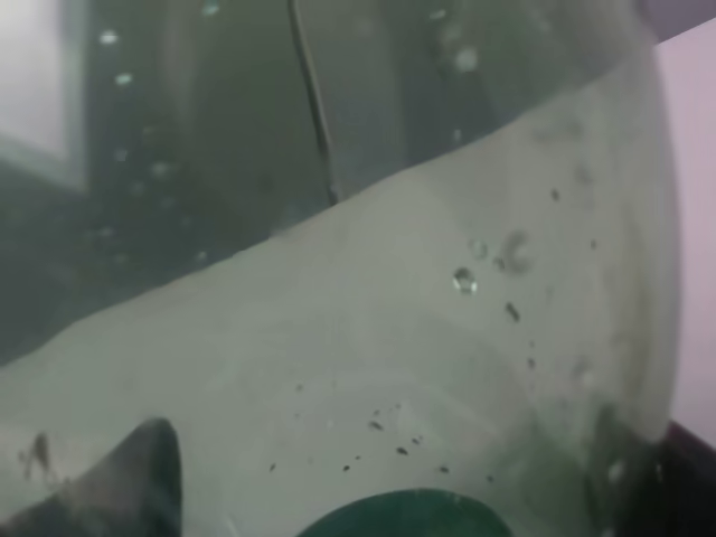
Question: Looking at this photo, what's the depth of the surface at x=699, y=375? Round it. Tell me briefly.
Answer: 21 centimetres.

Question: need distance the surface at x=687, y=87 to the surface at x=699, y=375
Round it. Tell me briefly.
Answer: 17 centimetres or so.

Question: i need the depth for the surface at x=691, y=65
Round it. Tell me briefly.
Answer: 34 centimetres, roughly.

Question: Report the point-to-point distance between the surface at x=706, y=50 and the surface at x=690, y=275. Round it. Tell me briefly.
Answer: Around 16 centimetres, point to point.

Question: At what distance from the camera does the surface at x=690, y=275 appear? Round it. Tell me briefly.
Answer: Somewhere near 24 centimetres.

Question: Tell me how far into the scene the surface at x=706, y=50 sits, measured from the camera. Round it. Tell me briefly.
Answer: Around 35 centimetres.

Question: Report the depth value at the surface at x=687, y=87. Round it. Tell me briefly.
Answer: The surface at x=687, y=87 sits about 33 centimetres away.

